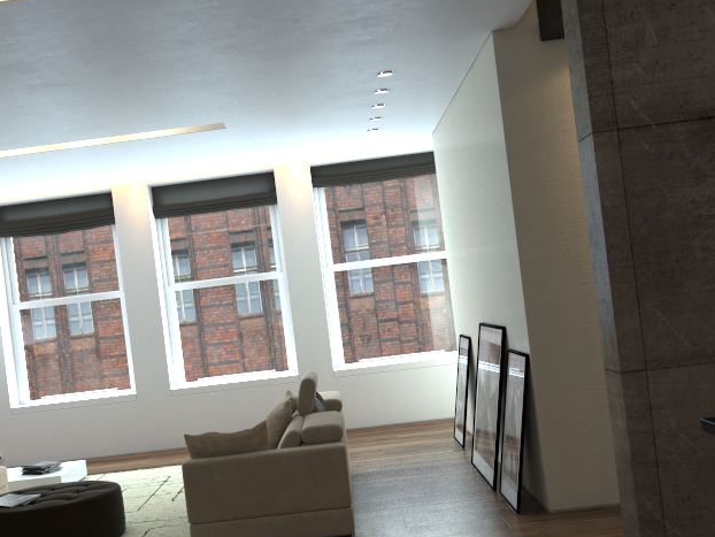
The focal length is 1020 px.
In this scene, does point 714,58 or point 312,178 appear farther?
point 312,178

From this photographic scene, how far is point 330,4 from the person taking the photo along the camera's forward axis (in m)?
5.36

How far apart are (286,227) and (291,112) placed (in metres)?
3.28

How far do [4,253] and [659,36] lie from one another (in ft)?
29.7

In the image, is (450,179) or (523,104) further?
(450,179)

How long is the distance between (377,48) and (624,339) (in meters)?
2.90

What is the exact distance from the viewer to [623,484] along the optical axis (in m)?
4.49

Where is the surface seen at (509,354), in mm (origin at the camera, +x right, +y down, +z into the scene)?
(1034, 590, 7025)

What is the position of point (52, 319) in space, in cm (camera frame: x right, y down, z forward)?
(-355, 59, 1162)

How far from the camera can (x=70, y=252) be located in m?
11.7

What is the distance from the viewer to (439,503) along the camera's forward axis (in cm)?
697

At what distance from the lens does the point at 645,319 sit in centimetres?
434

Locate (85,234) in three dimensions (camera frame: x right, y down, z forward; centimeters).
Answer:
(-316, -40, 1170)

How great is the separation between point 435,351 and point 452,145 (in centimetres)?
337

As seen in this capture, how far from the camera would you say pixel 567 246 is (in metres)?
6.40

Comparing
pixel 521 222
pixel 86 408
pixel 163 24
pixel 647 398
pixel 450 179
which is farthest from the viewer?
pixel 86 408

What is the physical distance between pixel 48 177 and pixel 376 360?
4188mm

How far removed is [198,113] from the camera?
7747 millimetres

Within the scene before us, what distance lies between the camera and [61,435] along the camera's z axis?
11.3 metres

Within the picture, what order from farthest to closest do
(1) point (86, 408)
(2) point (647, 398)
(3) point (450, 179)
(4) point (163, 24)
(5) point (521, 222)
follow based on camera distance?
(1) point (86, 408)
(3) point (450, 179)
(5) point (521, 222)
(4) point (163, 24)
(2) point (647, 398)

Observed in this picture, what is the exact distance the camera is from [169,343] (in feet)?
38.0

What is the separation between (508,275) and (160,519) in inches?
120

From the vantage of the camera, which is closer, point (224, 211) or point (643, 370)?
point (643, 370)
